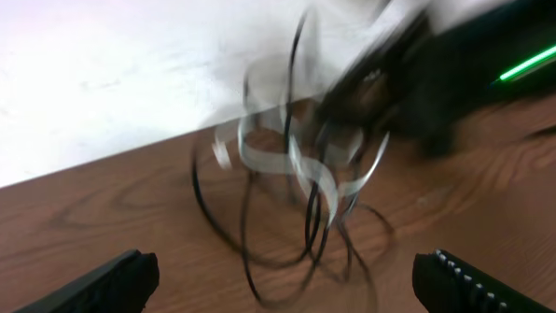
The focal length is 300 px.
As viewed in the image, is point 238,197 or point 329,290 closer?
point 329,290

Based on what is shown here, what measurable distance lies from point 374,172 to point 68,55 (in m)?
0.499

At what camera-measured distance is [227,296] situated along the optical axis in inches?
16.19

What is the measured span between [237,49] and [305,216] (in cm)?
29.4

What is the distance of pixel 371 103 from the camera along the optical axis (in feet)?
0.657

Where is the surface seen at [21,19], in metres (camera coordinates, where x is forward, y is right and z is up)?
(0.353, -0.290, 0.156)

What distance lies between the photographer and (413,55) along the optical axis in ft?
0.577

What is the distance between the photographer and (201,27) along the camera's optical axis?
1.470 ft

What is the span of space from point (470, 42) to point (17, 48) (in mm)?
471

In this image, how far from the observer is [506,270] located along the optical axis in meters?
0.444

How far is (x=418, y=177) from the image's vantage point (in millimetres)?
546

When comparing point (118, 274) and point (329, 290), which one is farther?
point (329, 290)

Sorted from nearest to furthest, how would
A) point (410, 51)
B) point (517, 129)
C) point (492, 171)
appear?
1. point (410, 51)
2. point (492, 171)
3. point (517, 129)

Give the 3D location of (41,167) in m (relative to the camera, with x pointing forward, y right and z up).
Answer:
(0.507, -0.389, -0.019)

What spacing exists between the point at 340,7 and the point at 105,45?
1.223 feet

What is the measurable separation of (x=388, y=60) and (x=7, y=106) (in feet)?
1.596

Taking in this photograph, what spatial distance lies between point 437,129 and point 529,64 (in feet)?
0.168

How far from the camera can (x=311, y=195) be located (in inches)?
20.27

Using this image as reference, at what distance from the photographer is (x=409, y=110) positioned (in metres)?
0.179

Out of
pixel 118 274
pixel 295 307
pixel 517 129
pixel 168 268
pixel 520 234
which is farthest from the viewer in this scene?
pixel 517 129

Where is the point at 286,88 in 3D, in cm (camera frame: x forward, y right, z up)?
(61.5, 1.8, 13.7)

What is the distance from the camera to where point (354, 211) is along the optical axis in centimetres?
49.8
